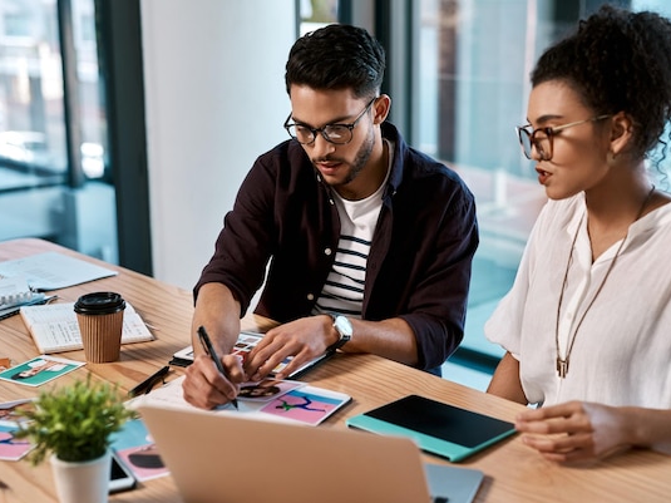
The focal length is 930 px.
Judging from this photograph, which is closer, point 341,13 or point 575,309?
point 575,309

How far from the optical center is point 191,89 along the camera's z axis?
349 centimetres

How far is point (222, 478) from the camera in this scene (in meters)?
1.15

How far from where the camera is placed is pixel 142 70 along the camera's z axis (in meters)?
3.50

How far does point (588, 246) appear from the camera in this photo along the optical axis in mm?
1612

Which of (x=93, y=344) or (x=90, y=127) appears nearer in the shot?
(x=93, y=344)

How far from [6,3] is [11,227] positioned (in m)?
0.81

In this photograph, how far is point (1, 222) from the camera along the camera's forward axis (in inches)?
136

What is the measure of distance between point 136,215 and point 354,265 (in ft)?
5.79

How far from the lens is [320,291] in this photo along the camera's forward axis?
211 centimetres

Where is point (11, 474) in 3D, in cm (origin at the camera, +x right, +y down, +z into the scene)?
(-45, 31, 131)

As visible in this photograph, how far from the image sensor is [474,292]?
13.0 feet

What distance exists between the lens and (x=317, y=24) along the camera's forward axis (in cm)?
384

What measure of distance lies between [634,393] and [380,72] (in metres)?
0.91

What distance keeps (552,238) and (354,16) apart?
2274 mm

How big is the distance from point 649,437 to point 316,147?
931 mm

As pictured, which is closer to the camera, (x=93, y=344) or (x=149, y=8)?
(x=93, y=344)

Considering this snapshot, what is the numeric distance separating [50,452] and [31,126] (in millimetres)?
2512

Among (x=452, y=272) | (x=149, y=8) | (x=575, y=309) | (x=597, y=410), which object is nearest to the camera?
(x=597, y=410)

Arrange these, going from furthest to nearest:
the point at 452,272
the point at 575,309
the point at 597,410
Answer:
1. the point at 452,272
2. the point at 575,309
3. the point at 597,410

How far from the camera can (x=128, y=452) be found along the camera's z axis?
4.43 ft

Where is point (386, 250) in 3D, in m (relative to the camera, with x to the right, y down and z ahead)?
(0.11, 0.00, 2.02)

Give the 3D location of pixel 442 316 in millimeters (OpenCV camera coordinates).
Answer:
(225, 138, 1953)
